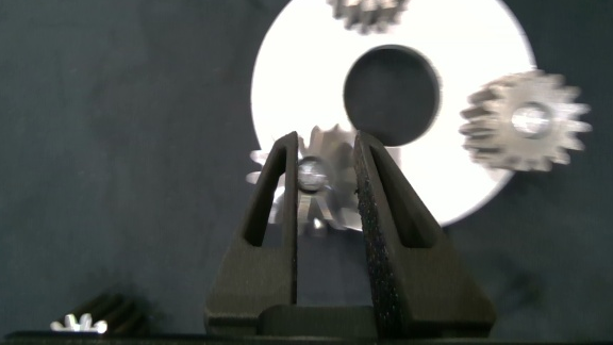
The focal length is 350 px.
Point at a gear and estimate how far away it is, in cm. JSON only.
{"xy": [522, 128], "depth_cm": 14.5}
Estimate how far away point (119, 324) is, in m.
0.174
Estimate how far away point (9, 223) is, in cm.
19.6
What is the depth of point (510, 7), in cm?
18.1
